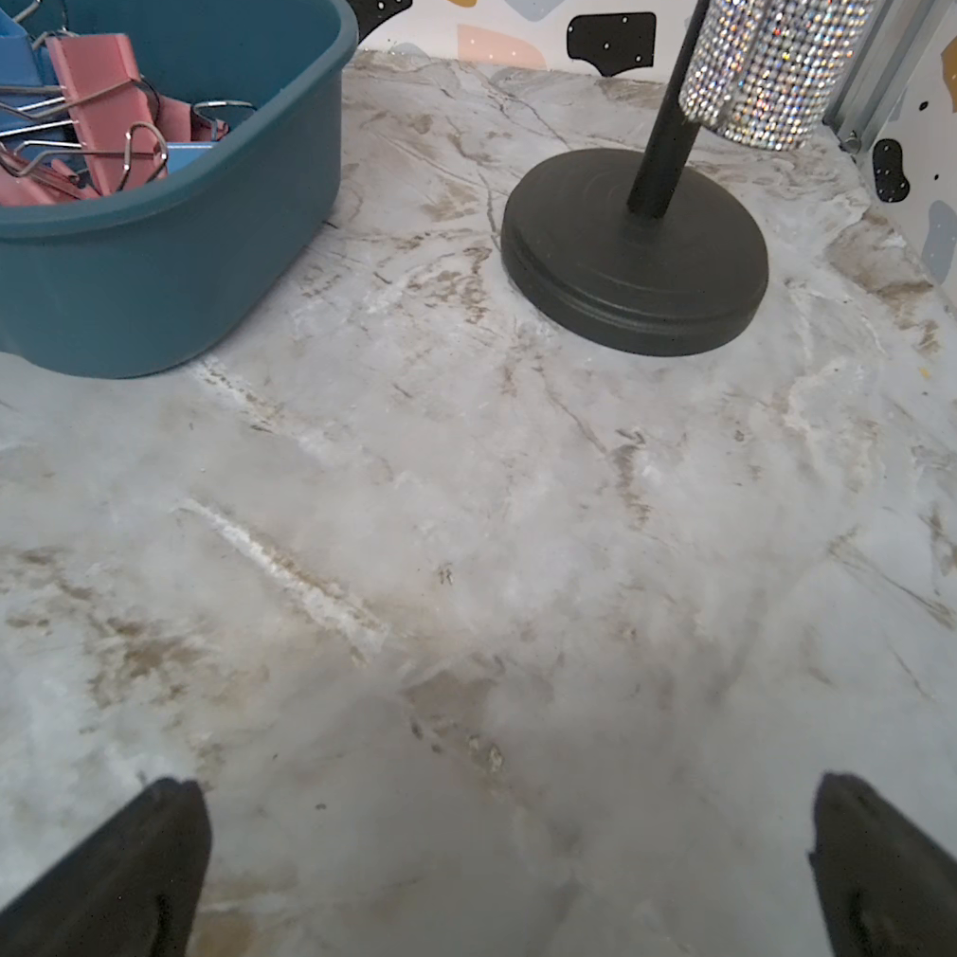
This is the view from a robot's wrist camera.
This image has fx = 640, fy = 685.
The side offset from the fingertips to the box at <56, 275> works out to 11.5 centimeters to the left.
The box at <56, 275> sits 16.0 centimeters from the camera.
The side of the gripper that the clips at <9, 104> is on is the left.
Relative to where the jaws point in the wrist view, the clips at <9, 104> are 8.7 centimeters up.
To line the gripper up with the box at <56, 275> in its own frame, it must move 5.2 centimeters up.
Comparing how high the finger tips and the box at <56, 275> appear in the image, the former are lower.
